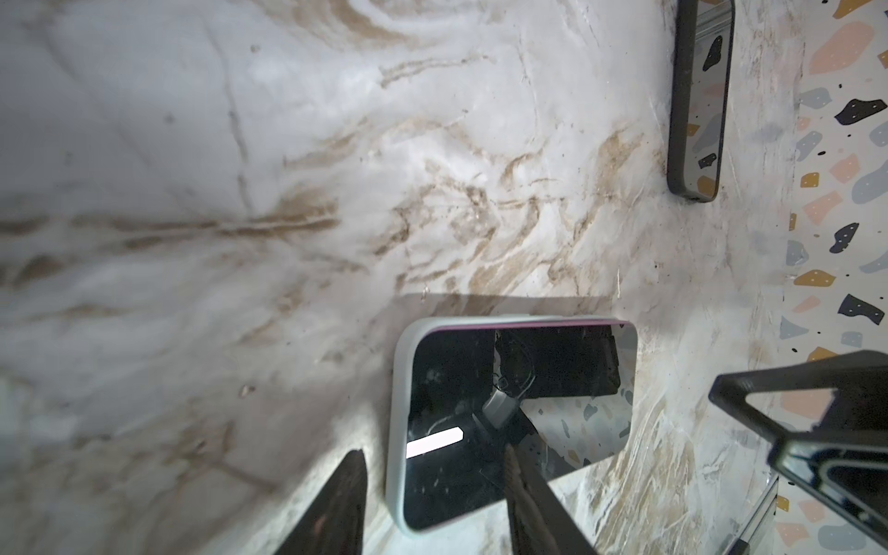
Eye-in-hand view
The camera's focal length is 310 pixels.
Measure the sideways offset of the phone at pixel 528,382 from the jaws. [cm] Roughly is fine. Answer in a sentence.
Taken left-right from the claw, the phone at pixel 528,382 is located 4 cm to the right.
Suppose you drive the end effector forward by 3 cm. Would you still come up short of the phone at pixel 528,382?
Yes
